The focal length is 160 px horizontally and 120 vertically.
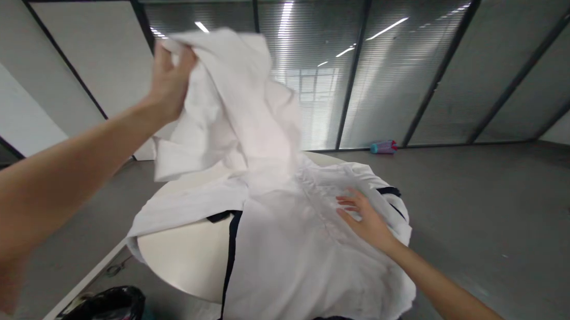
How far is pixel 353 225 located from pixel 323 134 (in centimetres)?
679.1

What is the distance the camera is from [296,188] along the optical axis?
1.803 feet

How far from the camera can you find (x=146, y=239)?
37.6cm

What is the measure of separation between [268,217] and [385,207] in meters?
0.317

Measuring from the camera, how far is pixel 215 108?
20.4cm

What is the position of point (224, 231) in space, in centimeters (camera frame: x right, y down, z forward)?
(-15.8, 24.3, 41.1)

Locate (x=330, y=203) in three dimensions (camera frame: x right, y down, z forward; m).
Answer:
(0.132, 0.170, 0.484)

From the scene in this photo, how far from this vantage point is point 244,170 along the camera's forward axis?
11.63 inches

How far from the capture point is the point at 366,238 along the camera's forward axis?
0.314 m

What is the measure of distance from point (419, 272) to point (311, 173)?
41.1cm

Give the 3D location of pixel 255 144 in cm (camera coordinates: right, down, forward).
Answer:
(-4.8, -3.3, 25.4)

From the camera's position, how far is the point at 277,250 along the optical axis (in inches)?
13.10

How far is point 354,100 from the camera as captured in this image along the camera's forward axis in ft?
8.747

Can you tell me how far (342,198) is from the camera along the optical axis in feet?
1.309

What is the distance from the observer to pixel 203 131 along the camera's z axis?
19.5 centimetres

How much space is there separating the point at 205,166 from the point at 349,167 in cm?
60.4

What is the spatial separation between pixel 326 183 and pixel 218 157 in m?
0.450
